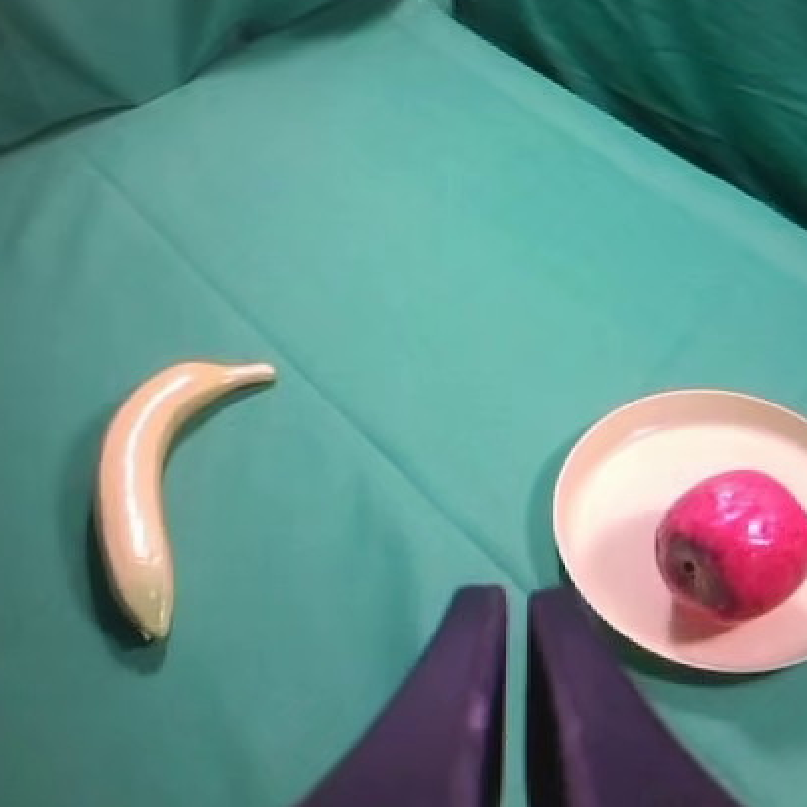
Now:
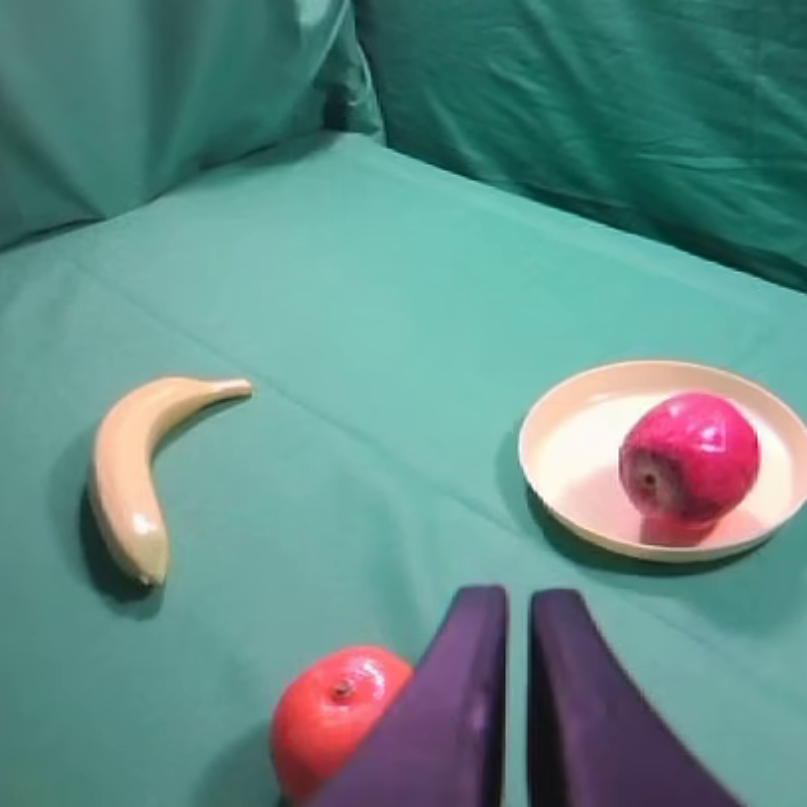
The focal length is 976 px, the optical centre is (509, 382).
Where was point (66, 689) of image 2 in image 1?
[63, 752]
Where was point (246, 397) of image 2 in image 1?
[270, 383]
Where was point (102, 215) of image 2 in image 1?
[132, 101]
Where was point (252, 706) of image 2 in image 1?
[246, 801]
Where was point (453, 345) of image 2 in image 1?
[499, 330]
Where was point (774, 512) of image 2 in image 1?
out of view
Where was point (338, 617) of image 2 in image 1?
[342, 697]
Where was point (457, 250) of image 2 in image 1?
[518, 188]
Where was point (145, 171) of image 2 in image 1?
[179, 51]
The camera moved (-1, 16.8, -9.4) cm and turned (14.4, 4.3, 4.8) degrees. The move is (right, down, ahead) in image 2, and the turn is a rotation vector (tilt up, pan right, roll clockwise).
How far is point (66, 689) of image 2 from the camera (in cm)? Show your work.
Match in image 1: (63, 752)
Lens distortion: small
Without the rotation = (63, 752) rotated by (-14.4, -4.3, -4.8) degrees = (-56, 1143)
Shift in y = 1143 - 689 = 454 px
Pixels from centre = 1143 - 382 = 761 px
Depth = (focal length × move down - pixels from centre × move ahead) / shift = (976 × 16.8 - 761 × (-9.4)) / 454 = (16396.8 - (-7153.4)) / 454 = 23550.2 / 454 = 51.9 cm
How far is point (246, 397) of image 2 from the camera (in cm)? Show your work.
Match in image 1: (270, 383)
Lens distortion: small
Without the rotation = (270, 383) rotated by (-14.4, -4.3, -4.8) degrees = (192, 661)
Shift in y = 661 - 397 = 264 px
Pixels from centre = 661 - 382 = 279 px
Depth = (focal length × move down - pixels from centre × move ahead) / shift = (976 × 16.8 - 279 × (-9.4)) / 264 = (16396.8 - (-2622.6)) / 264 = 19019.4 / 264 = 72.0 cm
